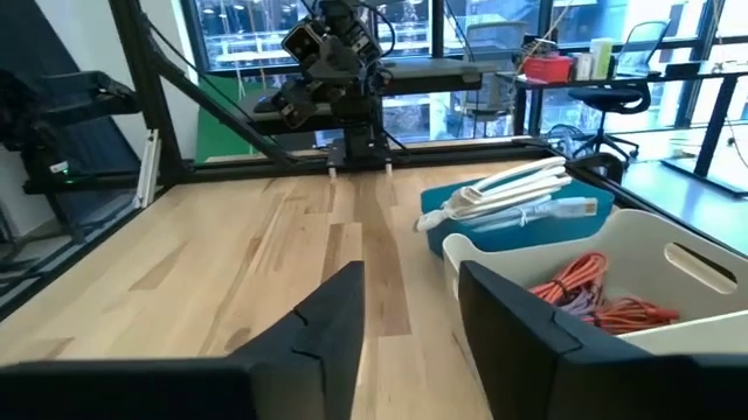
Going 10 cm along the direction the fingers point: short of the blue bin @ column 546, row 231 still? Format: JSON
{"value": true}

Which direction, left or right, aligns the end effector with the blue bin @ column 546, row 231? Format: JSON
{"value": "right"}

